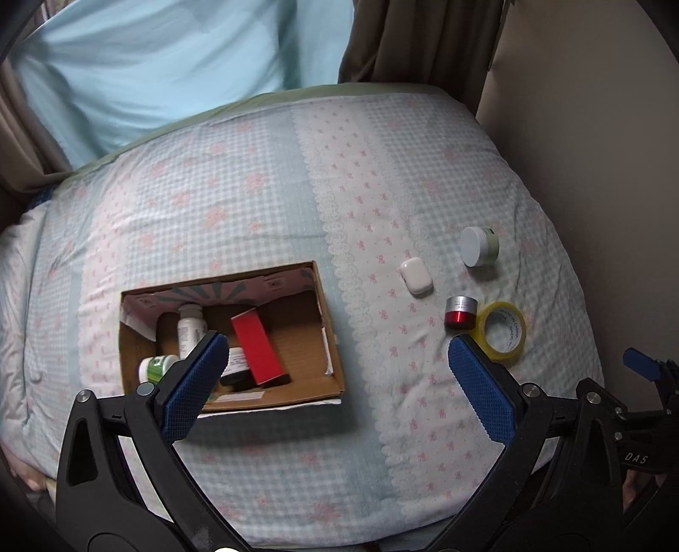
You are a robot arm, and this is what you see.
Estimate the camera's range to the spot at (197, 290). Give it in inches. about 12.9 in
What's the as-the-crow-flies distance from the spot at (143, 237) to the spot at (500, 249) in inches? about 28.5 in
what is distance of the spot at (270, 221) to the camera
Give it in inches. about 17.9 in
